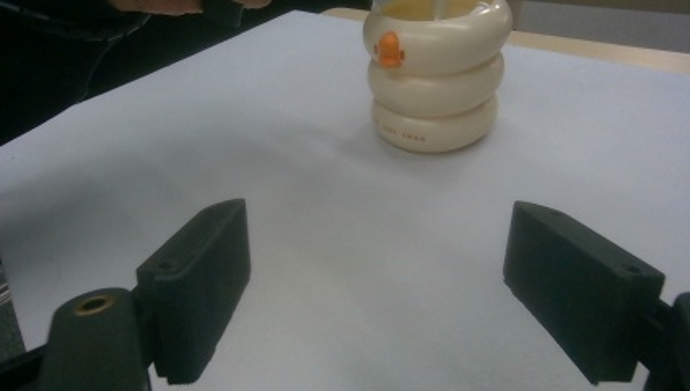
Operator: Is it the spot at pixel [292, 369] or the spot at pixel [469, 113] that's closer to the camera?
Robot: The spot at pixel [292, 369]
Operator: Tell me how far into the scene the spot at pixel [568, 233] sits, measured from the camera.
Robot: 8 centimetres
Operator: From the camera, how far is the spot at pixel [433, 193]?
Robot: 25 centimetres
Operator: whats closer to the camera the spot at pixel [323, 38] or the spot at pixel [301, 165]
Robot: The spot at pixel [301, 165]
Operator: The spot at pixel [409, 305] is how far from the camera?
Robot: 19 centimetres
Operator: What is the direct line distance between the spot at pixel [433, 193] and the spot at pixel [568, 233]?
Robot: 18 centimetres
